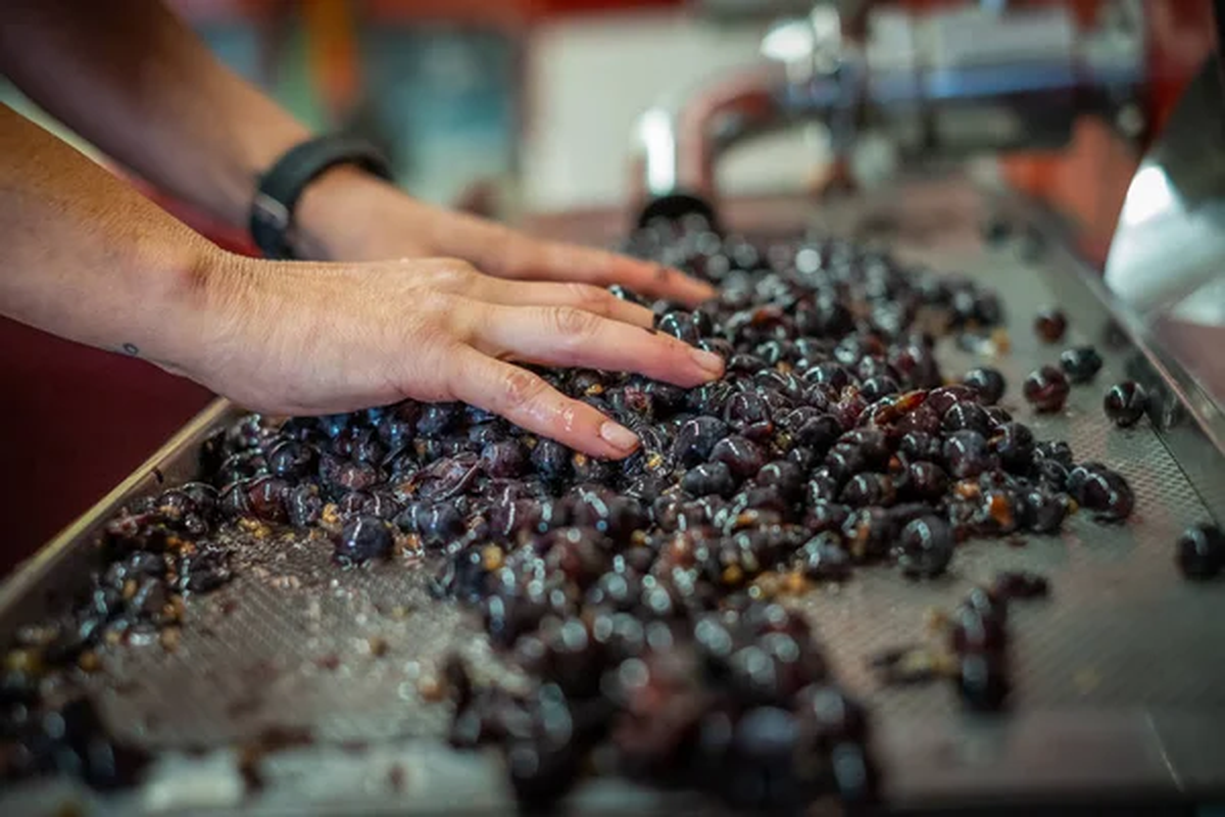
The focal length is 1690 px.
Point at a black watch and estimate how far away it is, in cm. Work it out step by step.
Position in the image: (297, 182)
Edge pixels: (252, 231), (364, 139)
Size in the image = sqrt((364 - 252)**2 + (231 - 139)**2) = 145 px
Physical size ~ 5.8 cm
Distance = focal length * physical size / size in the image = 1690 * 5.8 / 145 = 67.6 cm
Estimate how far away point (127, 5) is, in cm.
66.3
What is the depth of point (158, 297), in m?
0.498
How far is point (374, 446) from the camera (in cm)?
53.2
